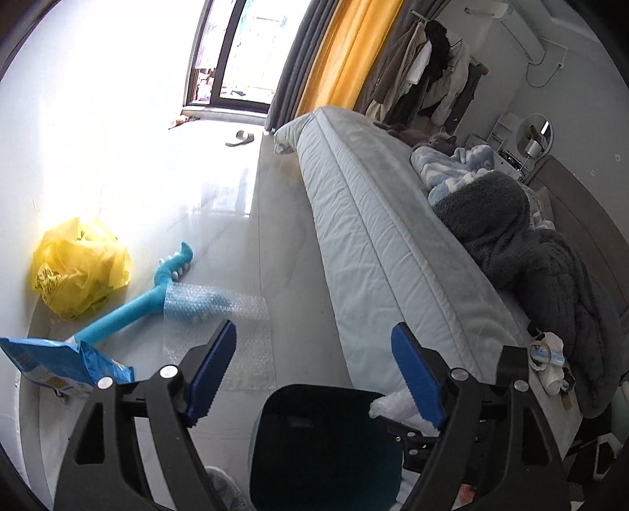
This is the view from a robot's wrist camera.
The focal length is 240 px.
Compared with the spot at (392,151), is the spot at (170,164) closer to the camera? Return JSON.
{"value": false}
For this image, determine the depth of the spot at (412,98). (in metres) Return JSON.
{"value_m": 1.34}
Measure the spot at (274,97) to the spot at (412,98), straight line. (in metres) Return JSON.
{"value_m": 0.98}
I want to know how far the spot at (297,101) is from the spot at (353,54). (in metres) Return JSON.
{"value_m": 0.55}
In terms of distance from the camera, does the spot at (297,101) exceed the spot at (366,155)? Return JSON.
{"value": true}
